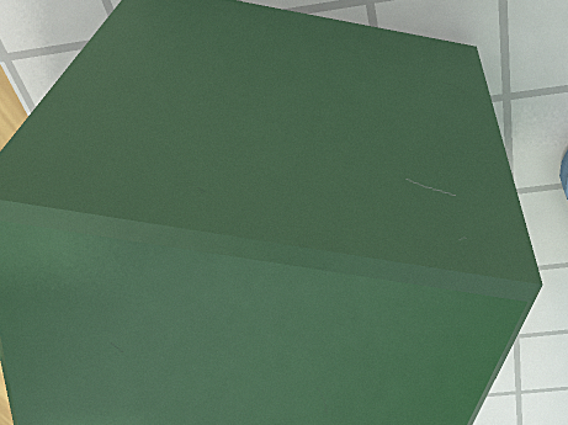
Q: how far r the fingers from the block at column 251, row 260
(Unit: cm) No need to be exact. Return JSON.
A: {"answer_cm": 4}
